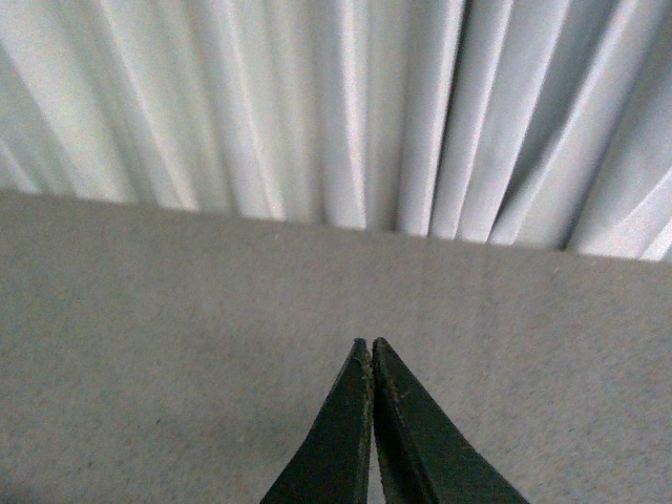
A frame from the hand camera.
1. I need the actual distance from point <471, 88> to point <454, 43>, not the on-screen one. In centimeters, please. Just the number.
4.8
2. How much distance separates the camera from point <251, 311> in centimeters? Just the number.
47.3
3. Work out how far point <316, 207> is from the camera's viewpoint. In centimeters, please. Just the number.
61.1
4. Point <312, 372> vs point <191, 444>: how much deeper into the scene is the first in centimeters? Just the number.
5.6
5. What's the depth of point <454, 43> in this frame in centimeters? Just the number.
40.7
